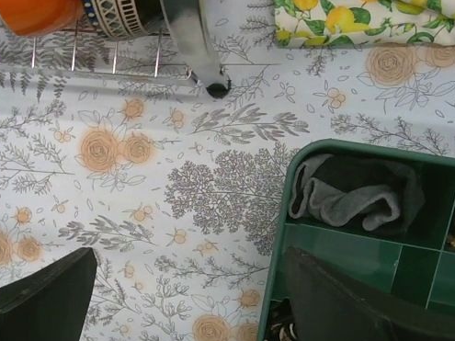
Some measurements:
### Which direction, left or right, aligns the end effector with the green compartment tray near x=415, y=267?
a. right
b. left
a.

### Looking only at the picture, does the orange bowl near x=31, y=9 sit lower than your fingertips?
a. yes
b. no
b.

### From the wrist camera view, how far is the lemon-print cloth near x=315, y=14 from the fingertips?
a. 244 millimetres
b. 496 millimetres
a.

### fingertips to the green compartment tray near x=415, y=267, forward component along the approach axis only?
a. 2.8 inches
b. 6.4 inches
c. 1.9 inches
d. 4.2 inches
a.

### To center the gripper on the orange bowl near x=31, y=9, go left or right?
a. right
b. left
b.

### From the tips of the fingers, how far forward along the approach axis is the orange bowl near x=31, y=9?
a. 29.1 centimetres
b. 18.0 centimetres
b.

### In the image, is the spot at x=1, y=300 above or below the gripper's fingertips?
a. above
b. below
b.

